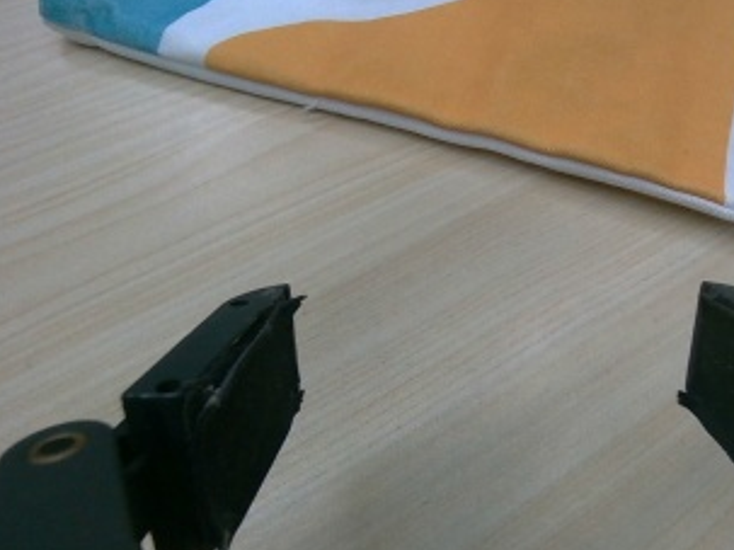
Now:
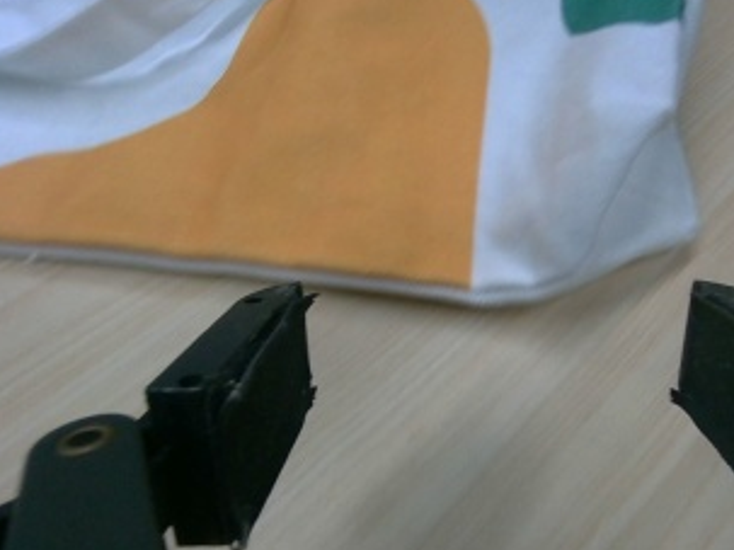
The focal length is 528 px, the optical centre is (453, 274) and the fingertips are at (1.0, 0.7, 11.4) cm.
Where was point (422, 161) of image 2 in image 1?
[679, 82]
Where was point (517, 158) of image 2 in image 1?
out of view
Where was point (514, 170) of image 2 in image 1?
out of view
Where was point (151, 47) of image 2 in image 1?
out of view
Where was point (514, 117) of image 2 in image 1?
out of view
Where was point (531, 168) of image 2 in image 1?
out of view
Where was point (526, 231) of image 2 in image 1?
out of view
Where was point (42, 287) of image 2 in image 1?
[313, 133]
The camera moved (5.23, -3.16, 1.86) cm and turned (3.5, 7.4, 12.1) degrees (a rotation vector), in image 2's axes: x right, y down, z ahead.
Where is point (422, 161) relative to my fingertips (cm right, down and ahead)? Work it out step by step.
Match in image 1: (679, 82)
Lens distortion: small
Without the rotation = (679, 82) rotated by (-3.5, -7.4, -12.1) degrees = (560, 91)
Disparity in x = 560 - 422 = 138 px
Pixels from centre = 560 - 453 = 107 px
Depth = (focal length × move right - pixels from centre × move ahead) / disparity = (528 × 5.23 - 107 × 1.86) / 138 = (2761.44 - 199.02) / 138 = 2562.42 / 138 = 18.6 cm
Right of the camera = (x - centre x) × depth / focal length = (422 - 453) × 18.6 / 528 = -1.1 cm
Down from the camera = (y - centre y) × depth / focal length = (161 - 274) × 18.6 / 528 = -4.0 cm
Offset = (right, down, depth) - fingertips = (-1.1, -4.0, 18.6) - (1.0, 0.7, 11.4) = (-2.1, -4.7, 7.2) cm
Would the fingertips close on that exact spot? no
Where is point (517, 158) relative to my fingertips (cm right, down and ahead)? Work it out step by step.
Match in image 1: out of view, so can't triangulate
Estimated depth ≈ 18.8 cm
Right of the camera = (x - centre x) × depth / focal length = (517 - 453) × 18.8 / 528 = 2.3 cm
Down from the camera = (y - centre y) × depth / focal length = (158 - 274) × 18.8 / 528 = -4.1 cm
Offset = (right, down, depth) - fingertips = (2.3, -4.1, 18.8) - (1.0, 0.7, 11.4) = (1.3, -4.8, 7.4) cm
Would the fingertips close on that exact spot? no
